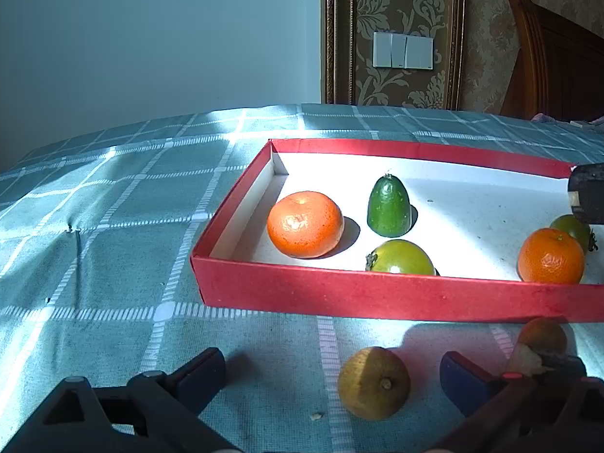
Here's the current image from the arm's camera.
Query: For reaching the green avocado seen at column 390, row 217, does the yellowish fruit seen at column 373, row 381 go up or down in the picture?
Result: up
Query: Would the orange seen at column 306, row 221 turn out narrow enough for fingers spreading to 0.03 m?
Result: no
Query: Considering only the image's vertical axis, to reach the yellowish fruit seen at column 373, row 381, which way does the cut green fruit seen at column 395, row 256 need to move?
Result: down
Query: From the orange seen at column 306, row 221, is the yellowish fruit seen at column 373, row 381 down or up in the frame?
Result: down
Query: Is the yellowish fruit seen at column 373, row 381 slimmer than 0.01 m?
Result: no
